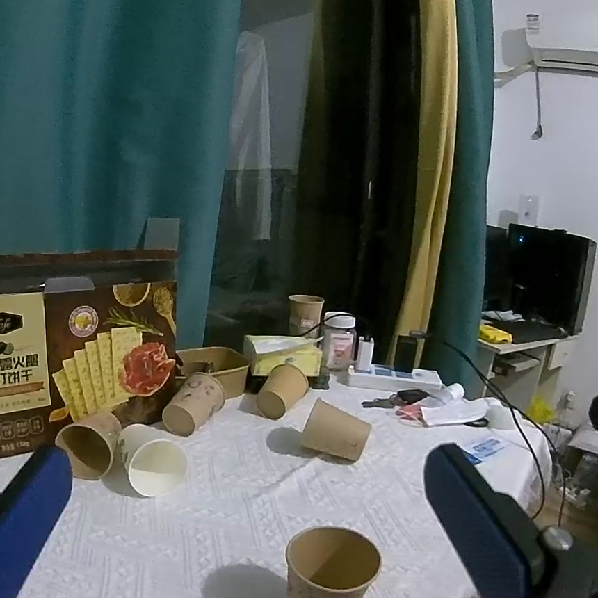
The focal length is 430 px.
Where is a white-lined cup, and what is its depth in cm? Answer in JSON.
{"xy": [154, 466], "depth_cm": 46.1}
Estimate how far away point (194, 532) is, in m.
0.41
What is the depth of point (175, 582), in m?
0.33
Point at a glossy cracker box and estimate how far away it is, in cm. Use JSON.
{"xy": [60, 351], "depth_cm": 50.5}
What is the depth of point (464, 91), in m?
1.07
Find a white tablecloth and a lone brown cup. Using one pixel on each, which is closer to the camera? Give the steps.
White tablecloth: pixel (182, 546), depth: about 38.3 cm
Lone brown cup: pixel (335, 431), depth: about 54.0 cm
Compare the depths: 38.3 < 54.0
Closer: white tablecloth
